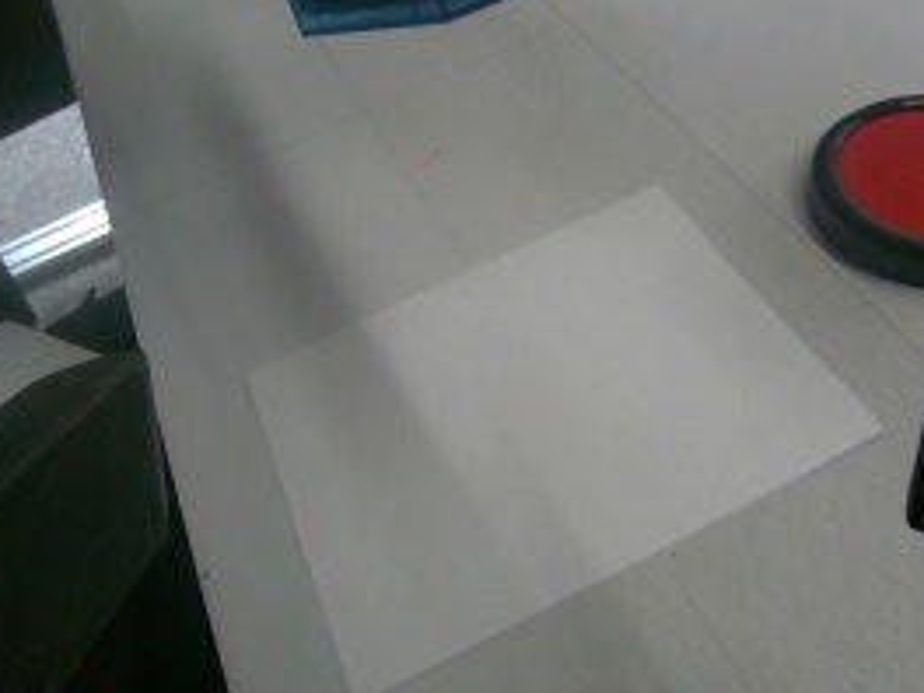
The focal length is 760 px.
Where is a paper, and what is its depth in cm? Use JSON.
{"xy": [544, 418], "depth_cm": 21.2}
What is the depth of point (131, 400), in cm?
7.6
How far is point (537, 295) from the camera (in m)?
0.24
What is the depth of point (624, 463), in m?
0.20
